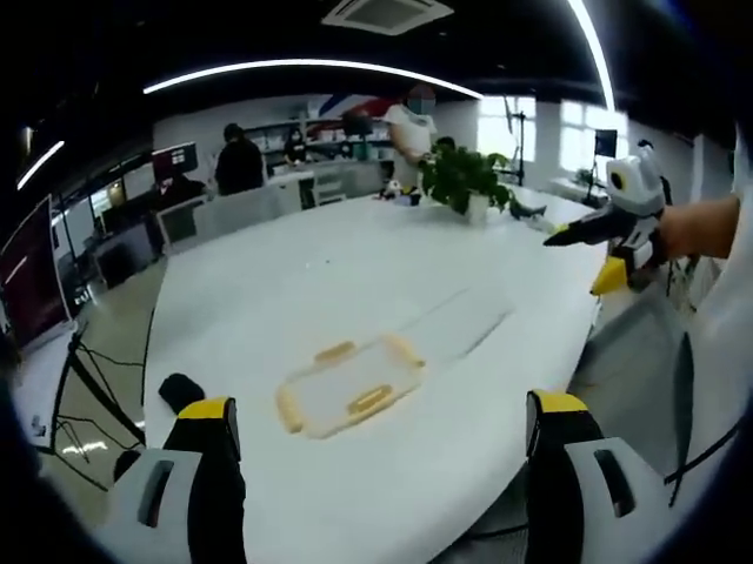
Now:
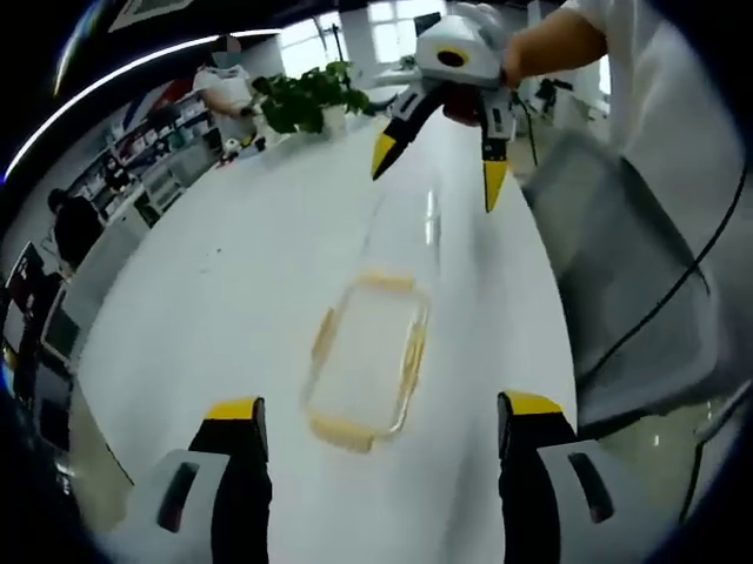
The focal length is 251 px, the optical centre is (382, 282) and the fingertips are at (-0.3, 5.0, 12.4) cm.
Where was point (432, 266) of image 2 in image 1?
[445, 362]
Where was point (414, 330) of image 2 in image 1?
[384, 388]
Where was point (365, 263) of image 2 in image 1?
[403, 332]
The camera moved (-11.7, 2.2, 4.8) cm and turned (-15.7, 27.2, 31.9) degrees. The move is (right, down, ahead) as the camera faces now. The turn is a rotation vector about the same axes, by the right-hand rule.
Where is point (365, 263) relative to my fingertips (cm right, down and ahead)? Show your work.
Same point in image 1: (403, 332)
Lens distortion: small
Corrected for the turn = (403, 332) rotated by (15.7, -27.2, -31.9) degrees = (291, 280)
Parallax in x = 291 - 365 = -74 px
Pixels from centre = 291 - 382 = -91 px
Depth = (focal length * move right - pixels from centre * move ahead) / parallax = (251 * (-11.7) - (-91) * 4.8) / (-74) = (-2936.7 - (-436.8)) / (-74) = -2499.9 / (-74) = 33.8 cm
Right of the camera = (x - centre x) * depth / focal length = (365 - 382) * 33.8 / 251 = -2.3 cm
Down from the camera = (y - centre y) * depth / focal length = (263 - 282) * 33.8 / 251 = -2.6 cm
From the fingertips = (right, down, depth) - fingertips = (-2.3, -2.6, 33.8) - (-0.3, 5.0, 12.4) = (-2.0, -7.6, 21.4) cm
If I closed now, would that point be between the fingertips? no
